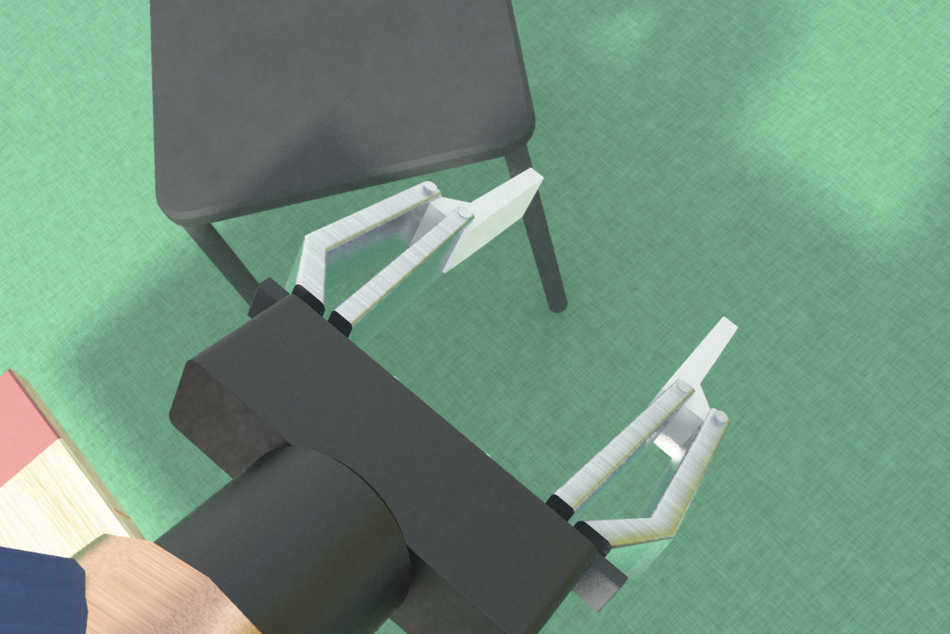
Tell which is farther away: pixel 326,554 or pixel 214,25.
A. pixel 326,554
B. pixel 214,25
B
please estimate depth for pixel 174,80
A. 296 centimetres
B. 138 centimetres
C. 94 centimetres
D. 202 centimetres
B
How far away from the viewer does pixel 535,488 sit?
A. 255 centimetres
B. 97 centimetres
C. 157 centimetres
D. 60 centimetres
C
